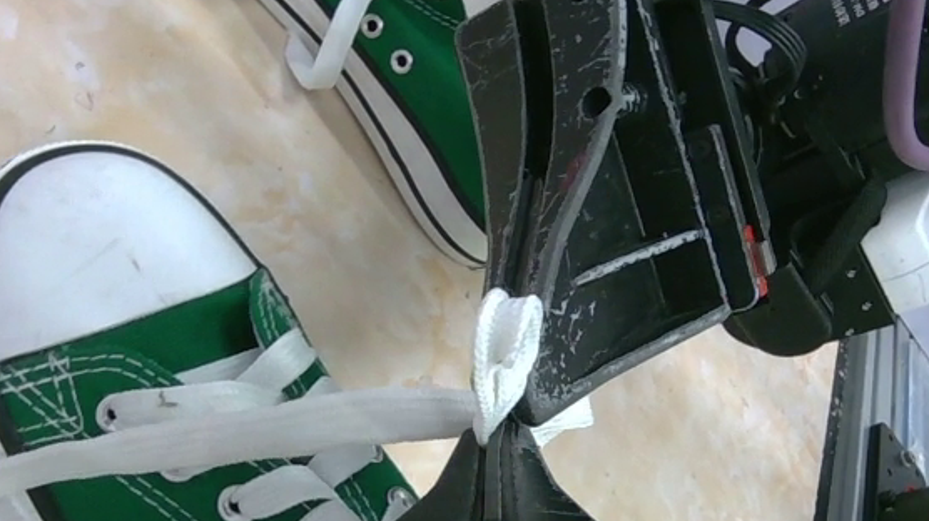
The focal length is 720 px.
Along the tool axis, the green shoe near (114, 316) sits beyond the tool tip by 3.3 centimeters.
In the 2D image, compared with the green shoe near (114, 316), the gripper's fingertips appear lower.
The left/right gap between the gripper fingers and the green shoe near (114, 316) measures 9.0 centimeters to the left.
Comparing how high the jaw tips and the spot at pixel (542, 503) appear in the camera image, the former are higher.
